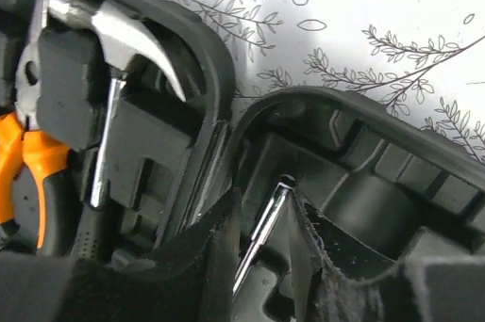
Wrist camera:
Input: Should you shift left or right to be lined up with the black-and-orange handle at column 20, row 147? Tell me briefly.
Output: Left.
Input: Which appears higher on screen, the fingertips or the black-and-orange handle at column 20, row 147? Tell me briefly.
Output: In the image, the black-and-orange handle at column 20, row 147 appears higher than the fingertips.
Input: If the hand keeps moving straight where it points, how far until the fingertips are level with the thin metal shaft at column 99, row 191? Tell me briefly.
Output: Estimated 2.0 centimetres.
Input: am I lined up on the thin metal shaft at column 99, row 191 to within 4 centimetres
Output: Nope
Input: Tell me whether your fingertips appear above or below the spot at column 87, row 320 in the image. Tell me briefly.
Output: In the image, the fingertips are above the spot at column 87, row 320.
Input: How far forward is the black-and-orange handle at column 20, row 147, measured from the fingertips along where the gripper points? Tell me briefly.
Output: 4.6 centimetres ahead.
